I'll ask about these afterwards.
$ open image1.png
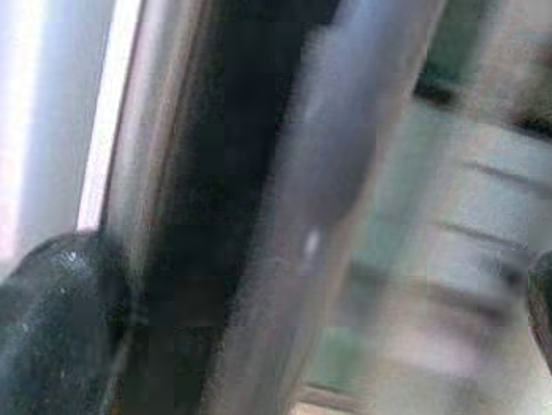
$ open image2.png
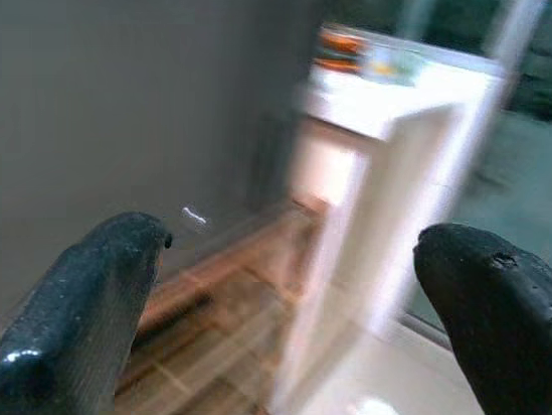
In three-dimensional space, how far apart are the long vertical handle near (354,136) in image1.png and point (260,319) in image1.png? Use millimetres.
30 mm
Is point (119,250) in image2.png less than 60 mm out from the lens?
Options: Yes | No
No
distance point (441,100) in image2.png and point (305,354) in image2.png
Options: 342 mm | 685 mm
685 mm
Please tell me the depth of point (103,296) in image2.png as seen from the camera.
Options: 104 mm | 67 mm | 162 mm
67 mm
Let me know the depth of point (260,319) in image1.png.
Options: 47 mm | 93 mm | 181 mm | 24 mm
93 mm
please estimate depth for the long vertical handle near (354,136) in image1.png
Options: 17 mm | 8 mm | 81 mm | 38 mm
81 mm
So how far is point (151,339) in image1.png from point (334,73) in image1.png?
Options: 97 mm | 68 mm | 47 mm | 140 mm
47 mm
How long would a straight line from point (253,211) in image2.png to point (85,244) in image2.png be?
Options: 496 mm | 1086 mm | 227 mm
496 mm
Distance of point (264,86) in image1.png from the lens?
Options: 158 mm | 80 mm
80 mm
